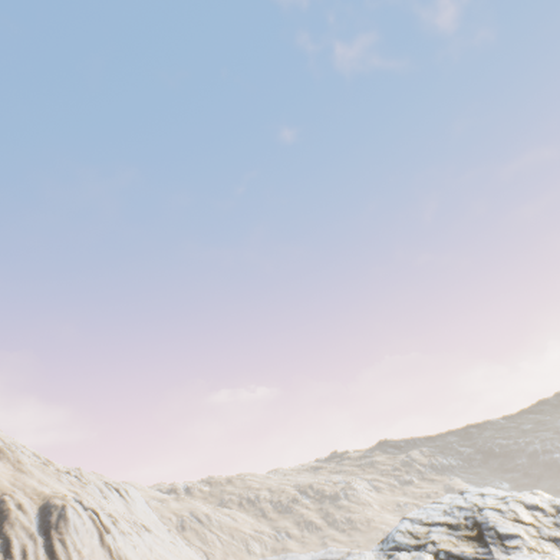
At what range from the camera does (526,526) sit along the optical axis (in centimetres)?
2170

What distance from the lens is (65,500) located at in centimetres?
4091

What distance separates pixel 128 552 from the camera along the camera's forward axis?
3879 centimetres

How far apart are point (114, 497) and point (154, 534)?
23.7 meters

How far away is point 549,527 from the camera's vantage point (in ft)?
69.6

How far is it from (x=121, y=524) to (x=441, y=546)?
106 ft

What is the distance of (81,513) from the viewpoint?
130ft

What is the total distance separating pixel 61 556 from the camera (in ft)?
114

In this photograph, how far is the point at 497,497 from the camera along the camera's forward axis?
84.5ft

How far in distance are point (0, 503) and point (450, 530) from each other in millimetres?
34037

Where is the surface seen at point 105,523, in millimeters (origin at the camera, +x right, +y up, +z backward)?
(-13905, -19649, -40648)

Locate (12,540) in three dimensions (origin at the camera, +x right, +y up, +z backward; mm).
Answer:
(-18003, -17584, -34600)

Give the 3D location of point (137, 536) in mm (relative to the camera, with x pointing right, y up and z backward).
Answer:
(-12199, -22328, -43671)

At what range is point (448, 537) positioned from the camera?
21.6m

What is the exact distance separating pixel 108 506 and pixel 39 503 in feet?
31.0

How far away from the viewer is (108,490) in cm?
7307
